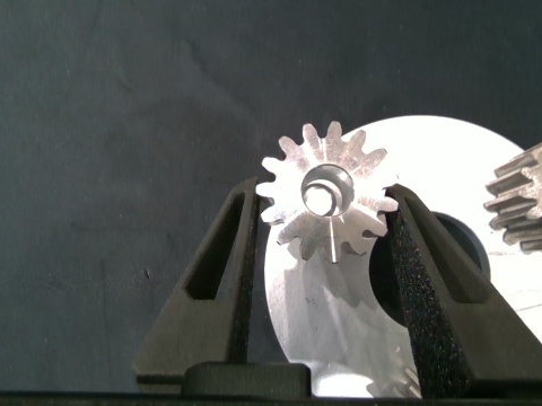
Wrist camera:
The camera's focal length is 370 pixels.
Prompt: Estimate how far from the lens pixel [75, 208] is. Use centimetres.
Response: 17.6 cm

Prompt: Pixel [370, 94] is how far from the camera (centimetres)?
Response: 17.4 cm

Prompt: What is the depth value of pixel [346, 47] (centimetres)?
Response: 17.9 cm

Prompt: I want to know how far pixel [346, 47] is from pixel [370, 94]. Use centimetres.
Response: 2.7 cm

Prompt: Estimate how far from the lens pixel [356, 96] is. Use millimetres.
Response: 174 mm

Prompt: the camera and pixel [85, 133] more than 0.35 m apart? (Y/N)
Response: N

